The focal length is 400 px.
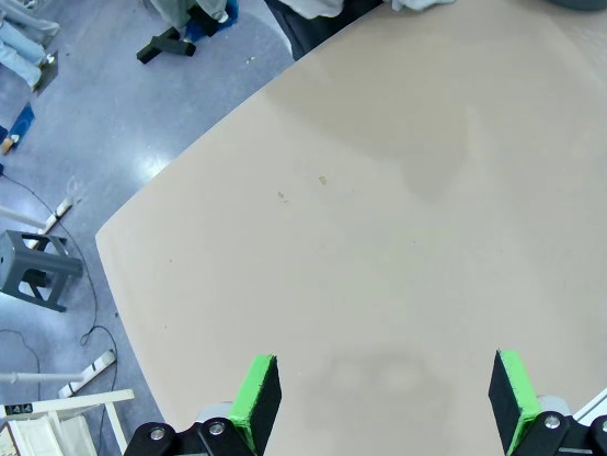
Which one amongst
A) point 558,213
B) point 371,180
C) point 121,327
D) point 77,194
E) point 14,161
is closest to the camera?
point 558,213

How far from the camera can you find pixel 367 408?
410 millimetres

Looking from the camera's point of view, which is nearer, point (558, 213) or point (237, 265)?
point (558, 213)

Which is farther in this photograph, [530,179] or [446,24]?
[446,24]

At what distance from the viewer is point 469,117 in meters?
0.442

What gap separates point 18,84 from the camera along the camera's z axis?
9.001 feet

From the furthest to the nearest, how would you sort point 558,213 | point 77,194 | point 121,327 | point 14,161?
point 14,161 → point 77,194 → point 121,327 → point 558,213

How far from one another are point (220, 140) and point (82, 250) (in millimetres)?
1684

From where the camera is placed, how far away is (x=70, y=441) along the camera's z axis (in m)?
1.402

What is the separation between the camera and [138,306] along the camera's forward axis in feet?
1.824

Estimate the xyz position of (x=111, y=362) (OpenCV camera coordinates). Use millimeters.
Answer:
(-893, 615, 1612)

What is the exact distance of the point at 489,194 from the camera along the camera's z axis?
0.414 meters

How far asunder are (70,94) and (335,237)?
259.6 cm

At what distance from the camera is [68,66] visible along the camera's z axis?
7.879ft

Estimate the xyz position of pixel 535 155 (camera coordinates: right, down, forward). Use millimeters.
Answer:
(269, -86, 402)

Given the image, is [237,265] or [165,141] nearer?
[237,265]

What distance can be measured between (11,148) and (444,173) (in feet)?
10.657

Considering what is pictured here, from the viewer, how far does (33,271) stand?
177.6 cm

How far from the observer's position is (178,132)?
5.832ft

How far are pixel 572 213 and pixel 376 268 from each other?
0.781ft

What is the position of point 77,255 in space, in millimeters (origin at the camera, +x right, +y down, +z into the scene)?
(-1208, 145, 1876)

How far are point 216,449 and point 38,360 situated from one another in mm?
2446

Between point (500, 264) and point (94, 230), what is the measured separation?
1952 mm
